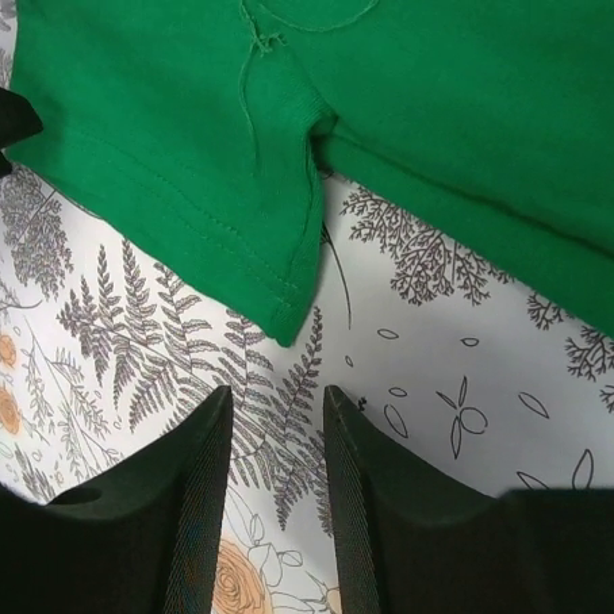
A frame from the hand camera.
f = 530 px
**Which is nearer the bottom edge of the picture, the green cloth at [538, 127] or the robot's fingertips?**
The robot's fingertips are closer to the bottom edge than the green cloth at [538, 127].

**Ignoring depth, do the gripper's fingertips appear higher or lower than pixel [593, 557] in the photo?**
In the photo, the gripper's fingertips appear higher than pixel [593, 557].

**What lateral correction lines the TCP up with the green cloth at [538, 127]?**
4.4 centimeters to the right, approximately.

